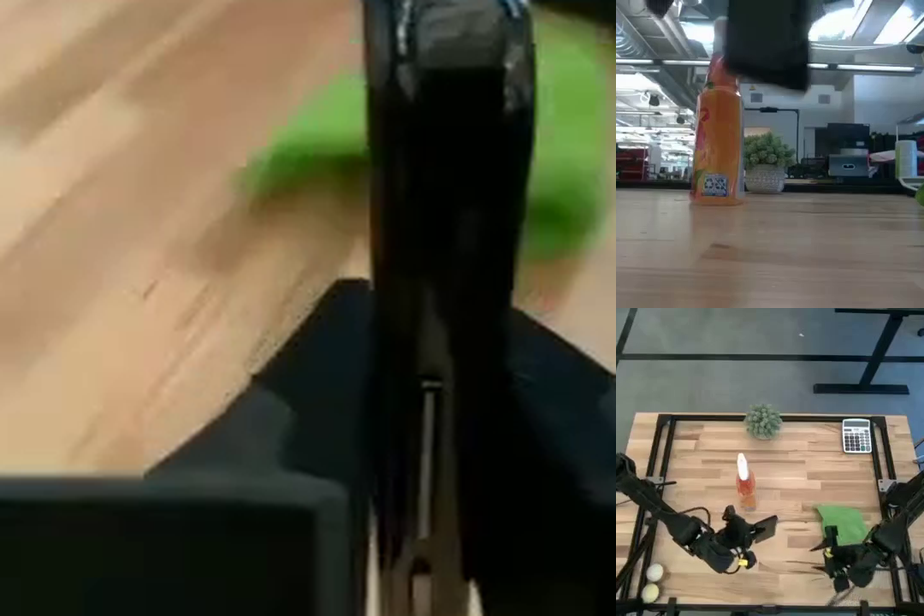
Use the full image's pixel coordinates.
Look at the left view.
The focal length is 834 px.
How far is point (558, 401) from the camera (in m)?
0.072
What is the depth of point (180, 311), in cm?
35.8
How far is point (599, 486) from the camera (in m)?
0.059
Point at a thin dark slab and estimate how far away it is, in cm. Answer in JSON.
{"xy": [435, 101], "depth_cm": 6.4}
